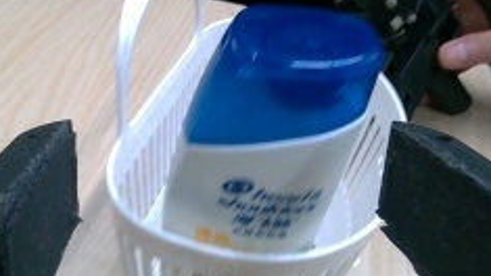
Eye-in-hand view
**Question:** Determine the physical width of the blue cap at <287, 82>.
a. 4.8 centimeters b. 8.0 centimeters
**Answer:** a. 4.8 centimeters

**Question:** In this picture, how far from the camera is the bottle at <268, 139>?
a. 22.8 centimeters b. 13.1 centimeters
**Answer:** b. 13.1 centimeters

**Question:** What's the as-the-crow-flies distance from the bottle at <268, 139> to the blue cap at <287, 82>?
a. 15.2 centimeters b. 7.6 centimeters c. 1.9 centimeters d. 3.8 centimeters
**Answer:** c. 1.9 centimeters

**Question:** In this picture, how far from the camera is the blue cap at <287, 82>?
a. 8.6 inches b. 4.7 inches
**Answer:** b. 4.7 inches

